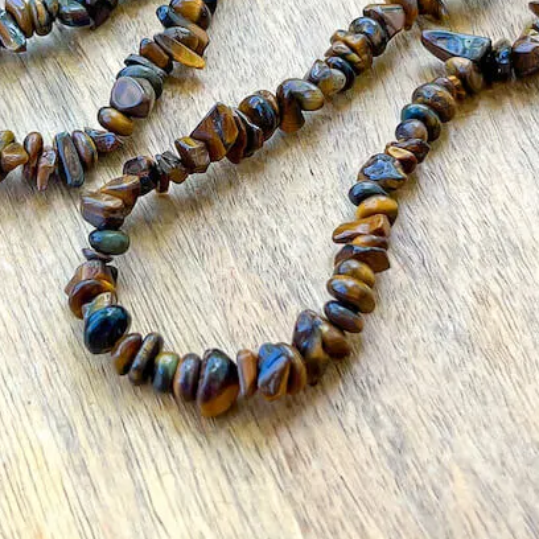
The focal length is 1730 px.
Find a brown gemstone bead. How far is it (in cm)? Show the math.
Position in the image: (317, 344)
Opposite edges: (308, 309), (324, 373)
Apparent size = sqrt((324 - 308)**2 + (373 - 309)**2) = 66 px
Real size ~ 1.1 cm
Distance from the camera = focal length * real size / apparent size = 1730 * 1.1 / 66 = 28.8 cm
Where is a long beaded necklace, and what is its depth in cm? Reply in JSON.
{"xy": [184, 41], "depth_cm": 31.8}
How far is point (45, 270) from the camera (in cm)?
29.7
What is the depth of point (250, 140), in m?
0.305
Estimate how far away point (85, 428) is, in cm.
27.9
